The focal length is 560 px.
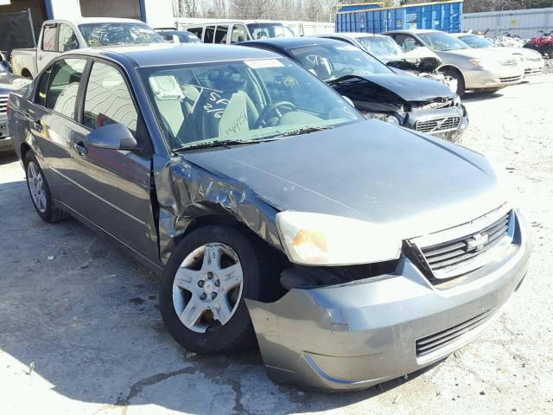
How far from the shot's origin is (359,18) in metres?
24.6

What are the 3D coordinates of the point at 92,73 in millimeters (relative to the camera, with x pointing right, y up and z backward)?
(-1398, 1018, -4211)

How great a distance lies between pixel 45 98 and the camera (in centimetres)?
501

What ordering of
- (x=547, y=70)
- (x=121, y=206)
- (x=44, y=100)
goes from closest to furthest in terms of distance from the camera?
(x=121, y=206) → (x=44, y=100) → (x=547, y=70)

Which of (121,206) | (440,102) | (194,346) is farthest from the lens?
(440,102)

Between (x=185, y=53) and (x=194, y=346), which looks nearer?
(x=194, y=346)

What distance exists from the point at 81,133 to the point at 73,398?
2.04m

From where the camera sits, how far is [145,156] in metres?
3.41

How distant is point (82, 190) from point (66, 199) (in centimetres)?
52

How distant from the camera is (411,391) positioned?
9.15ft

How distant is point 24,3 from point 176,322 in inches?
1107

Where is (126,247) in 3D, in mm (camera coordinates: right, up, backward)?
(-1050, -282, -3893)

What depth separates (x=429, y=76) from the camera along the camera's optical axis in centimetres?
993

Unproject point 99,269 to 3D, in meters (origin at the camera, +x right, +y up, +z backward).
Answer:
(-1.40, -0.49, -4.40)

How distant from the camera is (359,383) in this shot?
99.0 inches

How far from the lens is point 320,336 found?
242 cm

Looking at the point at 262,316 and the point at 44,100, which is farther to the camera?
the point at 44,100

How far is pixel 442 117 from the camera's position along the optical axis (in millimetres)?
6660

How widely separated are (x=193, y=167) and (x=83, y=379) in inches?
50.9

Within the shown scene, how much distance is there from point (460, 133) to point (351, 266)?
16.3ft

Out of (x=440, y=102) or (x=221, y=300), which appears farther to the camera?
(x=440, y=102)

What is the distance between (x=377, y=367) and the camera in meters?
2.46

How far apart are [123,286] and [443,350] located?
2.42m
